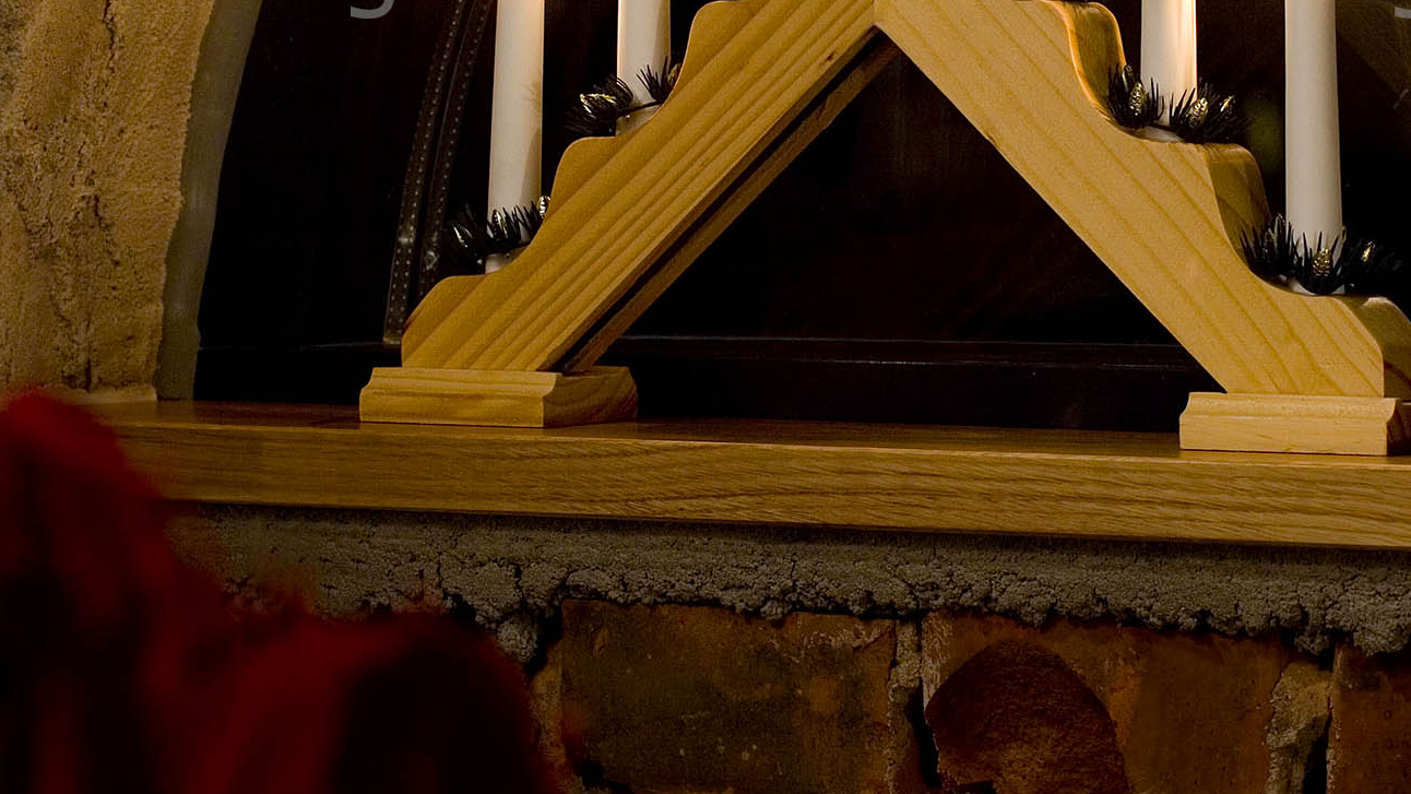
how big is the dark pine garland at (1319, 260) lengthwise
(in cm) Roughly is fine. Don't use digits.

six centimetres

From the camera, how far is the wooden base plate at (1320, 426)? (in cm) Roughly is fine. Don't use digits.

one hundred three centimetres

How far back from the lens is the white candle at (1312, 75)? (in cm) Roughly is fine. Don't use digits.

one hundred nine centimetres

